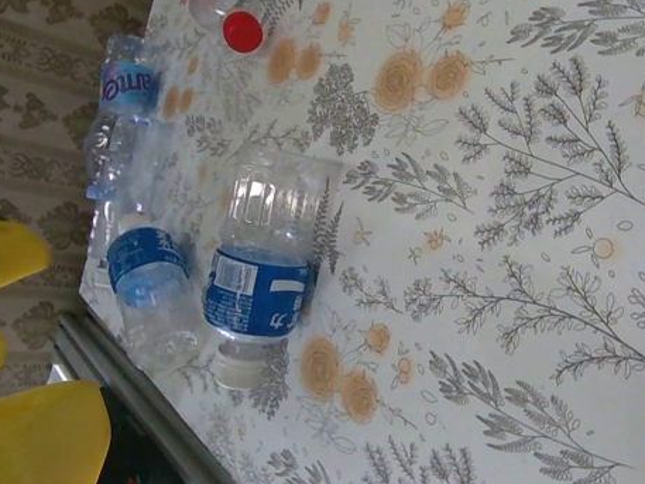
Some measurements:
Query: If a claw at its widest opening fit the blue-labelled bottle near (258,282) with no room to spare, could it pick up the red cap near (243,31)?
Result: Yes.
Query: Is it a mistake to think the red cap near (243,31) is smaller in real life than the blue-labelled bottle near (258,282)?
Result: No.
